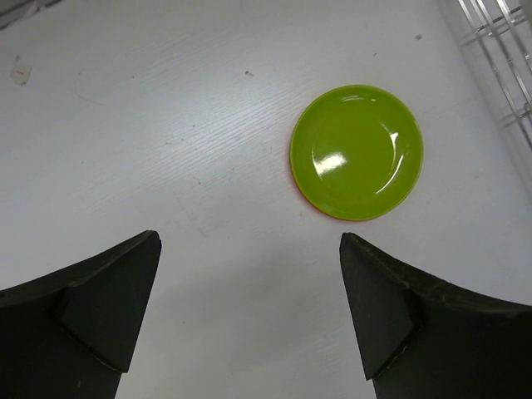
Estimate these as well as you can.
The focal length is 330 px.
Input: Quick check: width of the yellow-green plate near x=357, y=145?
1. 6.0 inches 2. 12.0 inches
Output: 1
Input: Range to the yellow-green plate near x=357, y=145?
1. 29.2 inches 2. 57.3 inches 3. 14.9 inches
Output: 3
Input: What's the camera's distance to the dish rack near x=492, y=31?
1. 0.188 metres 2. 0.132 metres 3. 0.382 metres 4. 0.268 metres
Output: 3
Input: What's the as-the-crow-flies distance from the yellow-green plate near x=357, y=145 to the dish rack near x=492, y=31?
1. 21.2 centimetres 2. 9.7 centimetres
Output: 1
